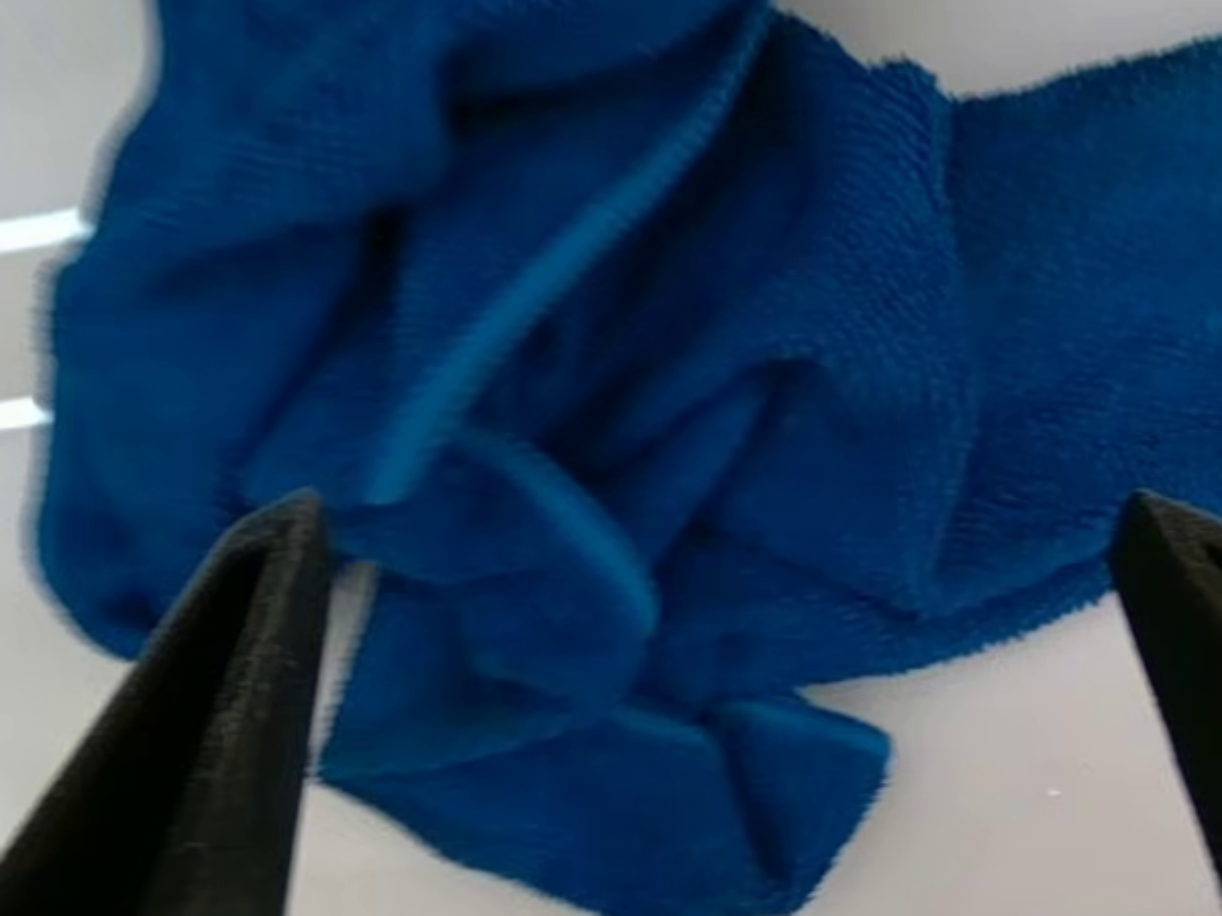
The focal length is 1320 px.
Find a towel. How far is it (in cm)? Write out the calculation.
Pixel: (723, 337)
Opposite edges: (585, 905), (823, 33)
Size in pixels = √((823 - 585)² + (905 - 33)²) = 904 px
Real size ≈ 14.0 cm
Depth = focal length · real size / size in pixels = 1320 · 14.0 / 904 = 20.4 cm
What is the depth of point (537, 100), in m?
0.187
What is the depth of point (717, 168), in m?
0.197
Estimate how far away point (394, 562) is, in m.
0.197
